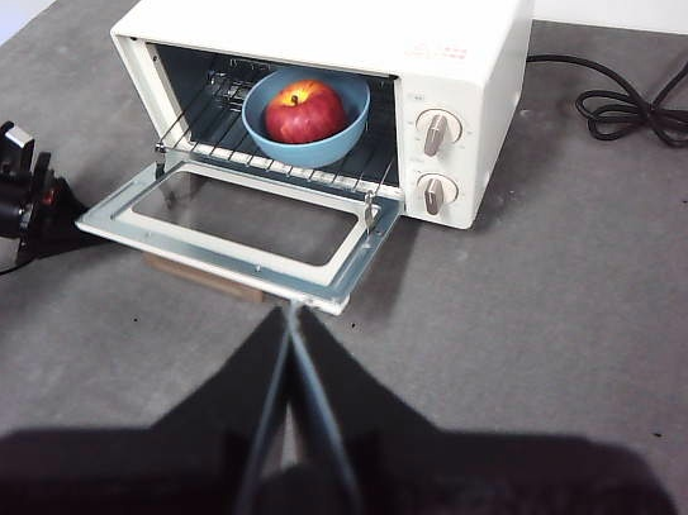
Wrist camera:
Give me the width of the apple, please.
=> 3.0 in
